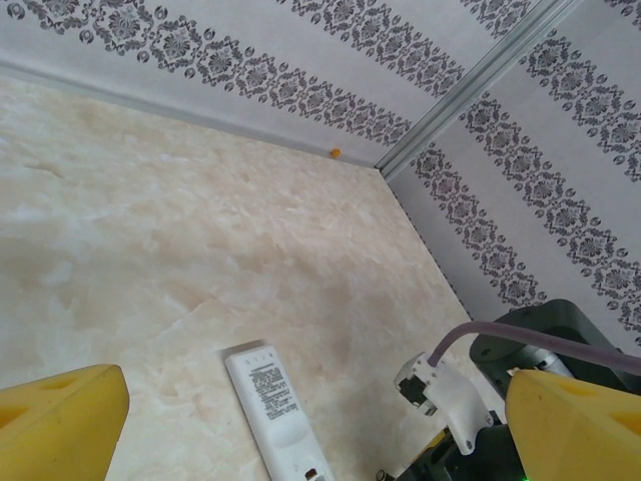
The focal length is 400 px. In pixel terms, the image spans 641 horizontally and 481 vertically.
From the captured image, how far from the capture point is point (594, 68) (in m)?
0.619

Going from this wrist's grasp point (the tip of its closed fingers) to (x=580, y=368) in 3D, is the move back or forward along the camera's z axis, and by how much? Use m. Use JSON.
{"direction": "forward", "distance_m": 0.128}

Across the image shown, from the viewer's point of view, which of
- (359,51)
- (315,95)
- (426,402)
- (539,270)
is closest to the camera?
(426,402)

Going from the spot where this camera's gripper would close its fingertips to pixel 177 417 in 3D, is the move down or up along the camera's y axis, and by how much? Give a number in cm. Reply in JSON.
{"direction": "down", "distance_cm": 9.2}

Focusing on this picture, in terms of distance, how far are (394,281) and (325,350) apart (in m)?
0.211

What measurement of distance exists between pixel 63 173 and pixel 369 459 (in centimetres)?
38.2

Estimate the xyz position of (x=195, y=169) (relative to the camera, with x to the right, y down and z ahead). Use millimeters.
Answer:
(-138, -86, 459)

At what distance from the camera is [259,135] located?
633mm

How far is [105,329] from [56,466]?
247mm

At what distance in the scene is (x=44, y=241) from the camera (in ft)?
0.987

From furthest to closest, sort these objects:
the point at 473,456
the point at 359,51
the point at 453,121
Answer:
the point at 453,121 → the point at 359,51 → the point at 473,456

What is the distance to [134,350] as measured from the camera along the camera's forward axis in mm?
295

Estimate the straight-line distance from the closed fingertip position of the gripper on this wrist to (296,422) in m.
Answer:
0.256

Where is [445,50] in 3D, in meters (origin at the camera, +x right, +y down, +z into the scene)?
(0.222, -0.326, 0.659)

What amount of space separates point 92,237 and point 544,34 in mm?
759

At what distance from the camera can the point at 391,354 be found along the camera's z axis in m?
0.483

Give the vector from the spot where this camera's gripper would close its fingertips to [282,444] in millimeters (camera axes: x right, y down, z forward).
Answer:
(-25, 121, 210)

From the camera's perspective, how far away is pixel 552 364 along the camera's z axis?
0.745 ft

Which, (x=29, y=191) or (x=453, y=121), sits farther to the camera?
(x=453, y=121)

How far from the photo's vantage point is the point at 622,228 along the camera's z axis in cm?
59.1

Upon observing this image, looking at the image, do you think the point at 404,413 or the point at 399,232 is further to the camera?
the point at 399,232

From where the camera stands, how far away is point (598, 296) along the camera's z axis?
60.9 centimetres

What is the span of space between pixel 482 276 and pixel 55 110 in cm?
69.5

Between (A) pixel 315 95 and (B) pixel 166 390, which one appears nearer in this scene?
(B) pixel 166 390

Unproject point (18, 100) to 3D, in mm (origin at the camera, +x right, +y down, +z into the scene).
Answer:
(-274, -133, 361)

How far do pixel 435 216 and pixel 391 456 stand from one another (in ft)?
1.715

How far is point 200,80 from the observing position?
514 mm
